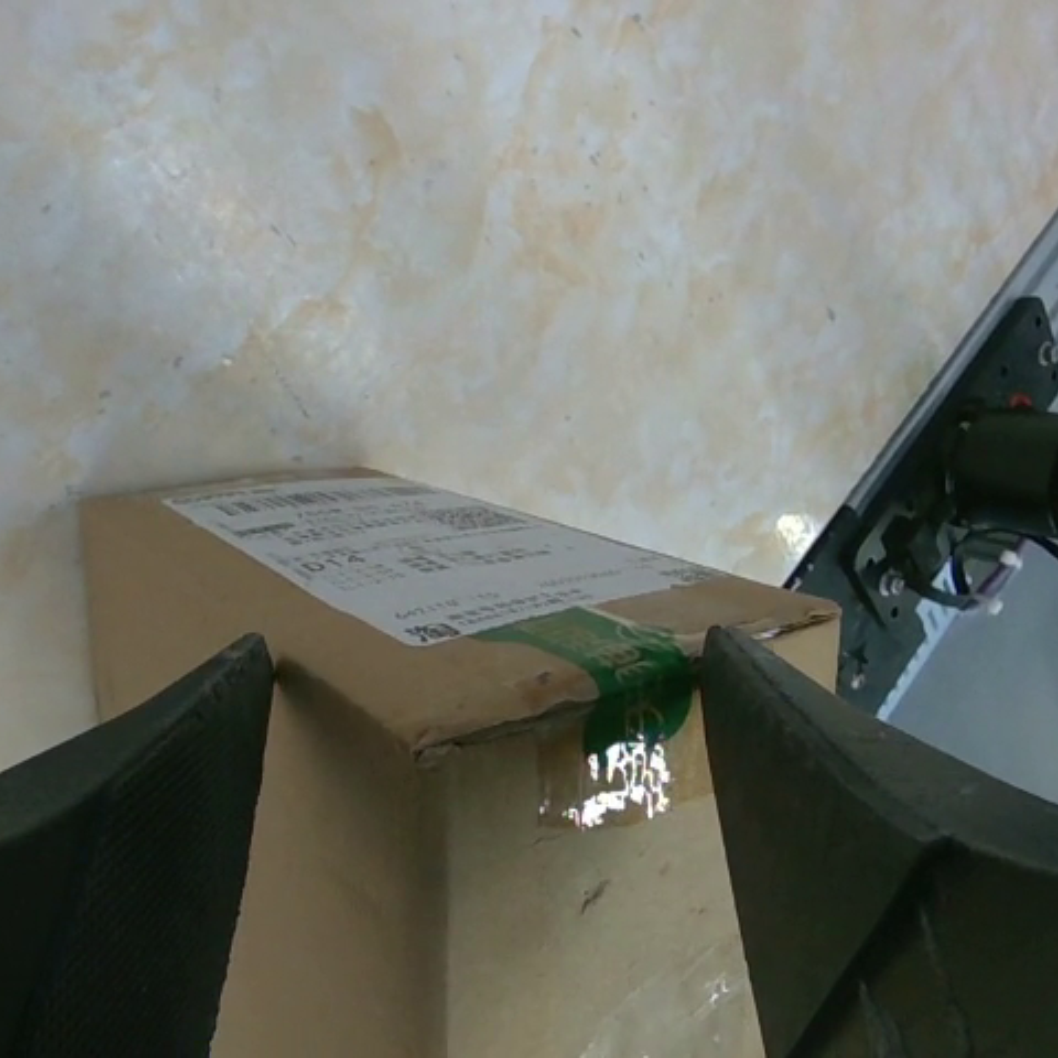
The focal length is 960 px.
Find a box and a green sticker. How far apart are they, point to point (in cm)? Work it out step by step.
Box: pixel (466, 926), depth ≈ 13.2 cm
Green sticker: pixel (629, 655), depth ≈ 14.6 cm
Offset in the image plane ≈ 4.4 cm
Depth offset = 14.6 - 13.2 = 1.4 cm
Total distance = √(offset in the image plane² + depth offset²) = √(4.4² + 1.4²) = 4.6 cm
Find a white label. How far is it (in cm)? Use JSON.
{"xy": [433, 563], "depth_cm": 19.4}
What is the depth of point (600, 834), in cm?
14.4
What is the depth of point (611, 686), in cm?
14.0
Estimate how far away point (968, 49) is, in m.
0.46
